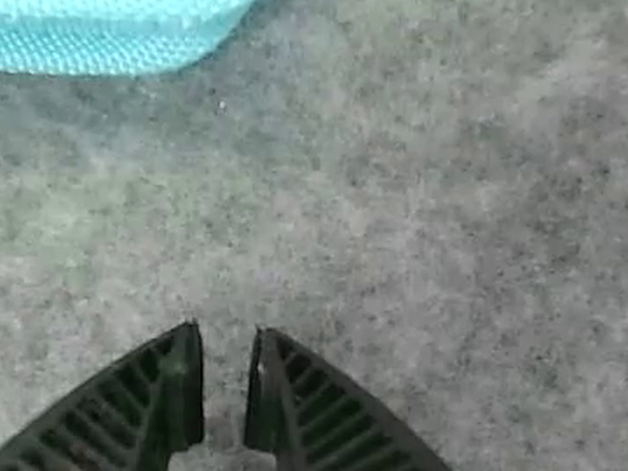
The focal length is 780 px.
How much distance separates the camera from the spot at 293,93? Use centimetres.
Roughly 14.0 centimetres
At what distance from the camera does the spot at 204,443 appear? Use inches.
Roughly 5.3 inches
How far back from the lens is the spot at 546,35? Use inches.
Roughly 5.9 inches
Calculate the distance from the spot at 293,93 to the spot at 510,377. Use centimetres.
Roughly 6.5 centimetres
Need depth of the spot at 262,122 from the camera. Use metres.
Roughly 0.139 metres
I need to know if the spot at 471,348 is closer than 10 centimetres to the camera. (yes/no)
No
